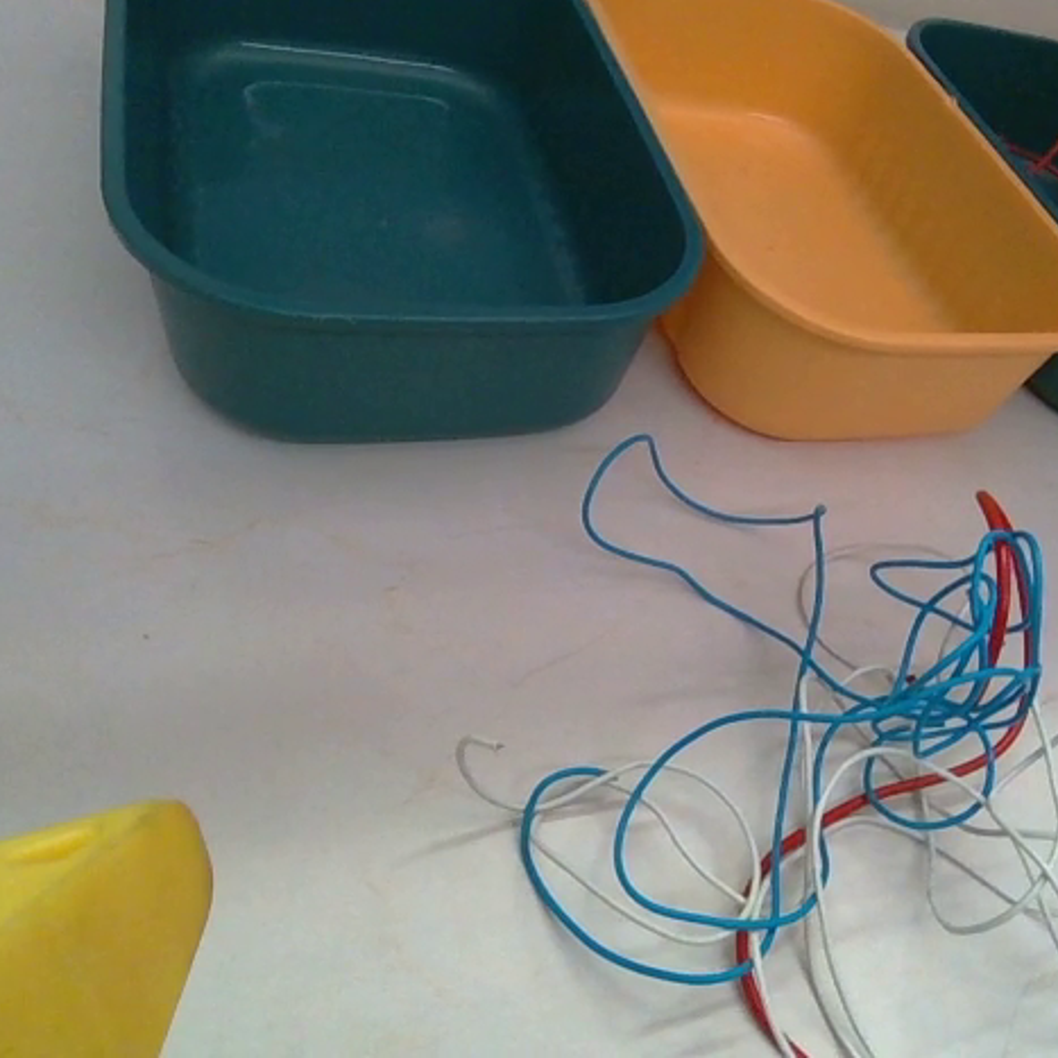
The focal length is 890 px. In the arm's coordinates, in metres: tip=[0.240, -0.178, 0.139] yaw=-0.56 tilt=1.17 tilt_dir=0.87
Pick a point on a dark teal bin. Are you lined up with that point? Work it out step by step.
Dark teal bin: pixel (395, 195)
Spot straight below the gripper: (465, 1048)
Offset right in the image ≈ -0.063 m
Offset up in the image ≈ 0.284 m
Image right, in the arm's axes = (cos(yaw), sin(yaw)) = (cos(-0.56), sin(-0.56)) = (0.847, -0.531)
Image up, in the arm's axes = (-sin(yaw), cos(yaw)) = (0.531, 0.847)
Move = offset right × image right + offset up × image up = -0.063 × (0.847, -0.531) + 0.284 × (0.531, 0.847) = (0.097, 0.274) m
Goal = tip + move = (0.240, -0.178) + (0.097, 0.274) = (0.337, 0.096) m
Distance to move = √(0.097² + 0.274²) = 0.291 m
Lined up (within 0.02 m)? 0.291 ≥ 0.02, so no
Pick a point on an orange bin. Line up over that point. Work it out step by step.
Orange bin: pixel (889, 282)
Spot straight below the gripper: (465, 1048)
Offset right in the image ≈ 0.155 m
Offset up in the image ≈ 0.311 m
Image right, in the arm's axes = (cos(yaw), sin(yaw)) = (cos(-0.56), sin(-0.56)) = (0.847, -0.531)
Image up, in the arm's axes = (-sin(yaw), cos(yaw)) = (0.531, 0.847)
Move = offset right × image right + offset up × image up = 0.155 × (0.847, -0.531) + 0.311 × (0.531, 0.847) = (0.296, 0.181) m
Goal = tip + move = (0.240, -0.178) + (0.296, 0.181) = (0.536, 0.003) m
Distance to move = √(0.296² + 0.181²) = 0.347 m
Lined up before the move (within 0.02 m)? 0.347 ≥ 0.02, so no
